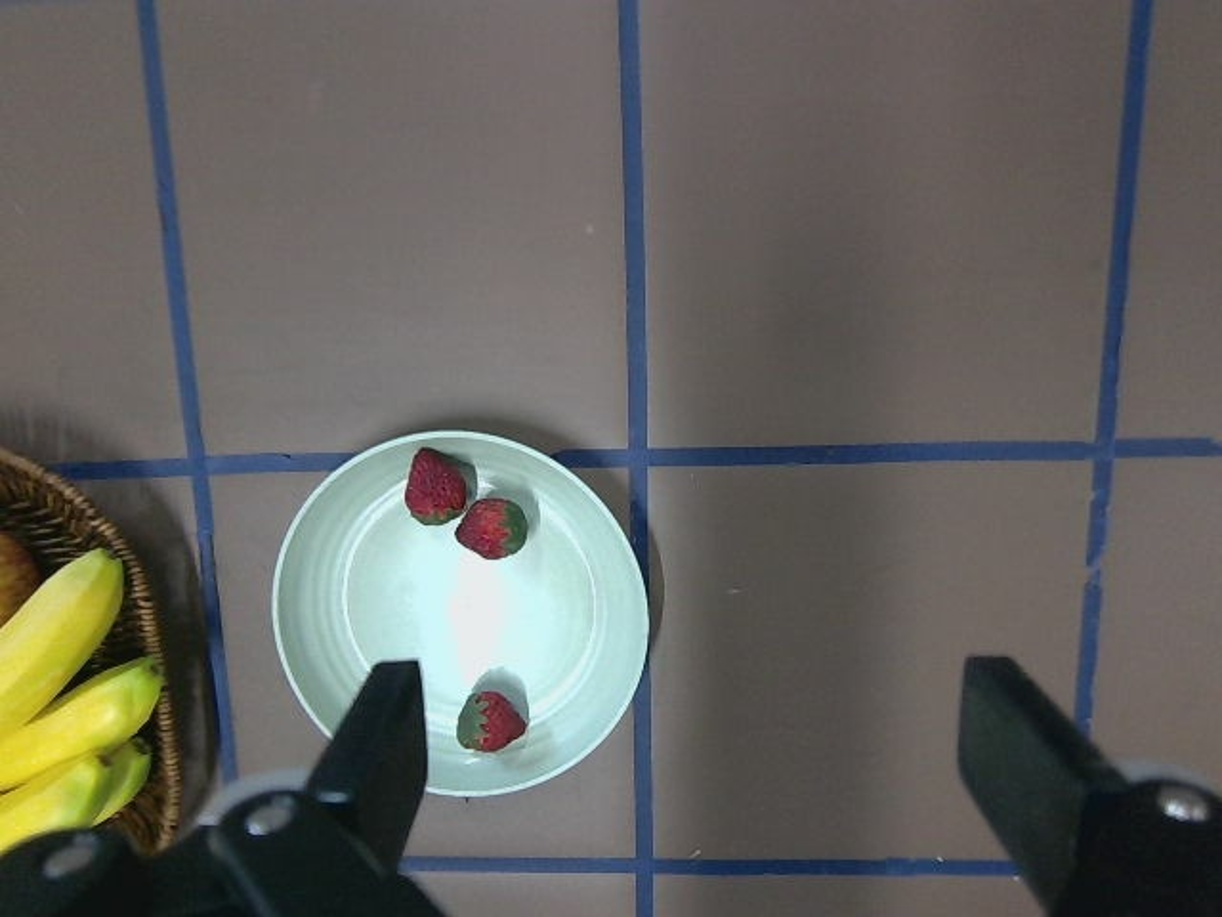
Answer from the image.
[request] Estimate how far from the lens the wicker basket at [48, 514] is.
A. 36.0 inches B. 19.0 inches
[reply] B.
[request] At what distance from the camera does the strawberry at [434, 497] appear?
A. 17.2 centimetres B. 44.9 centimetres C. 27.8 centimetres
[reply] B.
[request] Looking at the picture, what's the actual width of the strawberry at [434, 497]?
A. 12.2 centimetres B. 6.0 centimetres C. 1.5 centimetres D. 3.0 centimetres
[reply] D.
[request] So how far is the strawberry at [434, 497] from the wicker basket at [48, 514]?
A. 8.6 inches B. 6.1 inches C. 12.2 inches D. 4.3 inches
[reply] A.
